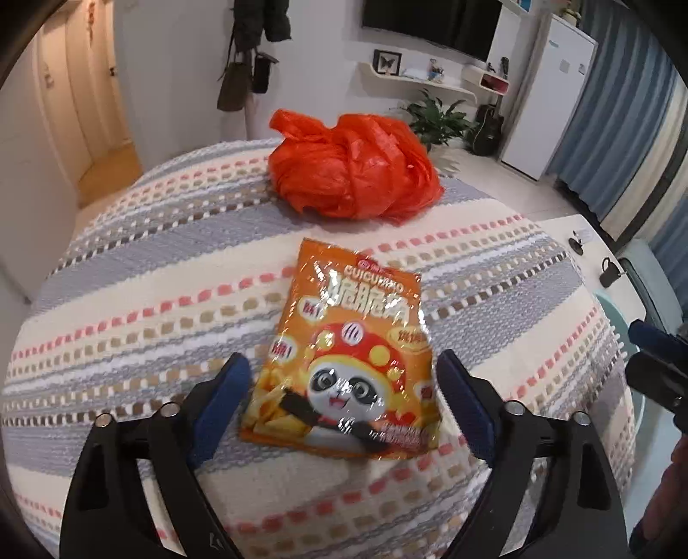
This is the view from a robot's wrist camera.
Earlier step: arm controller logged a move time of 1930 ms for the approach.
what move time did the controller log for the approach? The logged approach move time was 1930 ms.
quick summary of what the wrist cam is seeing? A gripper's two black and blue fingers are either side of an orange snack packet with a cartoon panda on it, lying on a striped cloth with a crumpled red plastic bag behind it and a room in the background.
What's the distance from my viewpoint to the orange snack packet at pixel [344, 357] in cm? It's 12.1 cm away.
Is the red plastic bag at pixel [353, 168] more in the foreground than pixel [292, 382]? no
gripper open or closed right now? Open
nearer the camera? pixel [497, 95] or pixel [223, 222] Pixel [223, 222] is nearer the lens.
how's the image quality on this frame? Indoor lighting is adequate, but the image is a bit soft and grainy with dark rounded corners.
Estimate the distance from the camera to pixel [478, 164]. Use cm. Pixel [478, 164] sits about 187.9 cm away.
